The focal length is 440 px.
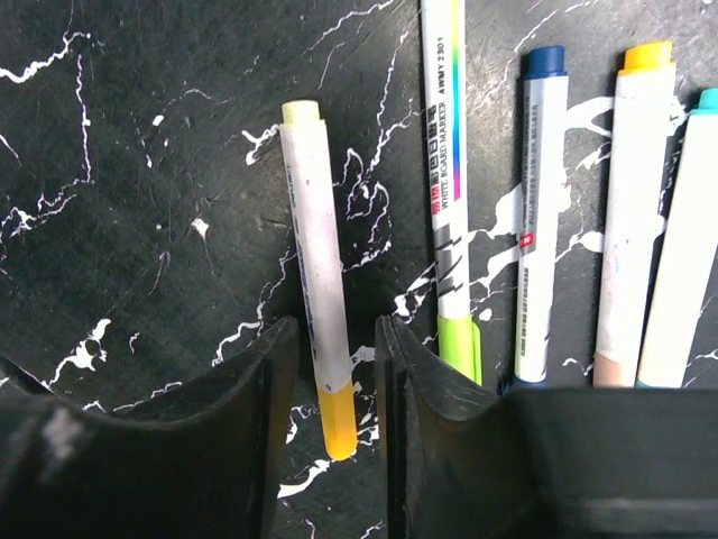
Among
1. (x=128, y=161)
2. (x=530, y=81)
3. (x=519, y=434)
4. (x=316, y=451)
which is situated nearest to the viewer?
(x=519, y=434)

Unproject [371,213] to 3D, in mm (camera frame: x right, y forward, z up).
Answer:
(4, 138, 19)

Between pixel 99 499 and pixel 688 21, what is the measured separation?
0.515 feet

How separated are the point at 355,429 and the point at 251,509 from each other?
0.090m

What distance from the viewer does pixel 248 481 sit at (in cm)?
7.0

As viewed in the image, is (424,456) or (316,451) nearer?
(424,456)

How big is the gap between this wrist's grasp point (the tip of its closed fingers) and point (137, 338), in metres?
0.074

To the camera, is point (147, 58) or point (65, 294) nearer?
point (147, 58)

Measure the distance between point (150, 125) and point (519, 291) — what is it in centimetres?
12.4

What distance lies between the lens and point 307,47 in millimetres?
122

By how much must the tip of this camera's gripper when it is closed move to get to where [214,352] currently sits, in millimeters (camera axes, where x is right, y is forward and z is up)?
(-45, 10, -12)

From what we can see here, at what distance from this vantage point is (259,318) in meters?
0.154

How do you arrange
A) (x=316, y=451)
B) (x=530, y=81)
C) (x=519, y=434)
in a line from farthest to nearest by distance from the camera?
1. (x=316, y=451)
2. (x=530, y=81)
3. (x=519, y=434)

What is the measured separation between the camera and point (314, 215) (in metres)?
0.128

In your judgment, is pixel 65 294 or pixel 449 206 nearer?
pixel 449 206

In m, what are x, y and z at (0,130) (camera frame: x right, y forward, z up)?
(-0.111, 0.135, 0.044)

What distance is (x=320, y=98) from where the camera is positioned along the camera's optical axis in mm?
127

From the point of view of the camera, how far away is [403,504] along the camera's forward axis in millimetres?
68

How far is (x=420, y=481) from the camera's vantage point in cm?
6.1

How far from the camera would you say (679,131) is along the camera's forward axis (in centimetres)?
12.4

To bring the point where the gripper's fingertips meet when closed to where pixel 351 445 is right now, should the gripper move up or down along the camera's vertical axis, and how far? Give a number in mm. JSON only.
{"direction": "down", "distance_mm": 46}

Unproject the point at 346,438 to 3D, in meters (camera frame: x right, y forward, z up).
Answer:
(-0.005, 0.158, -0.059)

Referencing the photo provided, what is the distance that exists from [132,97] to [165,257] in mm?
50

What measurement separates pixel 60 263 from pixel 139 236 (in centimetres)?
3.2

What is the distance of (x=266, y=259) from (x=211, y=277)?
2.1cm

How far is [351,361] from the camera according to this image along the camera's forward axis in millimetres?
158

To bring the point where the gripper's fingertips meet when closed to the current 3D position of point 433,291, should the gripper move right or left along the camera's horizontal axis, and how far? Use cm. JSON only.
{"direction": "right", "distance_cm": 3.2}
